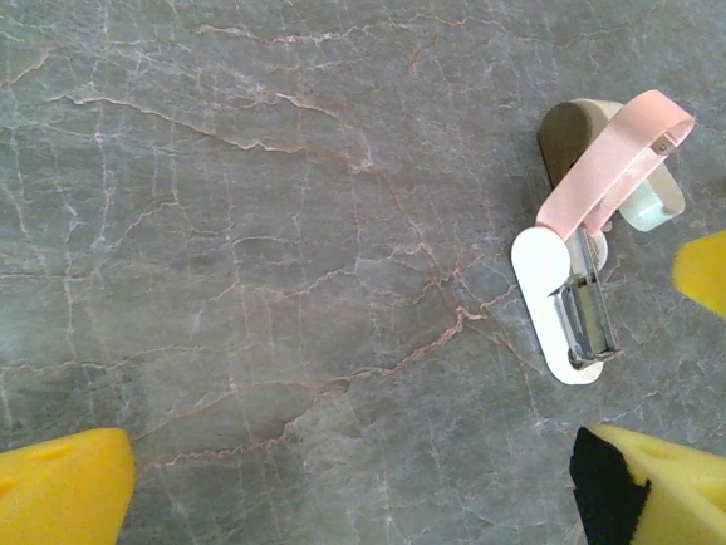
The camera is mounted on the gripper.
**What's the distance from my viewpoint to the spot at pixel <570, 33>? Reply in plain English.**
In camera coordinates, the spot at pixel <570, 33> has a depth of 27.1 centimetres.

**What's the range from the camera to the spot at pixel <632, 479>? Reply in plain English.**
The distance from the camera to the spot at pixel <632, 479> is 7.6 centimetres.

**Now find how far the spot at pixel <59, 418> is from the spot at pixel <431, 387>. Reply in plain English.**
The spot at pixel <59, 418> lies at a distance from the spot at pixel <431, 387> of about 11.3 centimetres.

**Say which is more distant from the camera: the spot at pixel <529, 103> or the spot at pixel <160, 195>. Reply in plain English.**
Ranking the spot at pixel <529, 103> and the spot at pixel <160, 195> by depth, the farther comes out as the spot at pixel <529, 103>.

